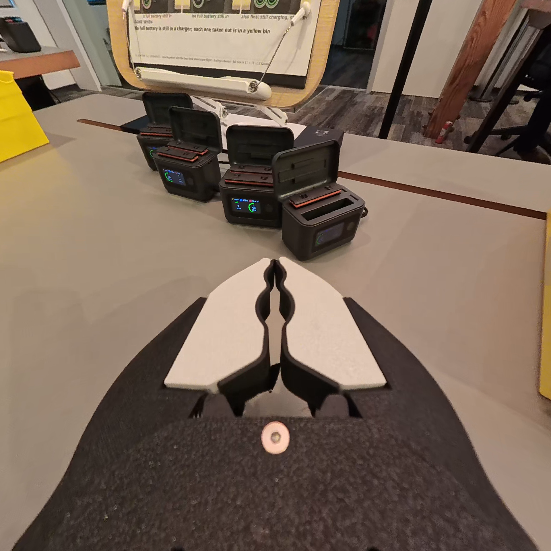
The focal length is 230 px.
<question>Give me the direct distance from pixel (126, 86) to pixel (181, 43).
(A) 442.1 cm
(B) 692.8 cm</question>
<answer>A</answer>
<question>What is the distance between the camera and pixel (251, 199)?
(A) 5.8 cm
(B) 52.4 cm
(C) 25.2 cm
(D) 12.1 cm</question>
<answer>C</answer>
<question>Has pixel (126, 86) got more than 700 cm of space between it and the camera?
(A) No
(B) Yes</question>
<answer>A</answer>
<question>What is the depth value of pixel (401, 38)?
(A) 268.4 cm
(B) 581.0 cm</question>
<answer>A</answer>
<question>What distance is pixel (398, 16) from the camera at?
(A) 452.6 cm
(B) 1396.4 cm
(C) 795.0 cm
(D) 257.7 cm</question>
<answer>D</answer>
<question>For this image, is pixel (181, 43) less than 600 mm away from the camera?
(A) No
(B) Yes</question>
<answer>B</answer>
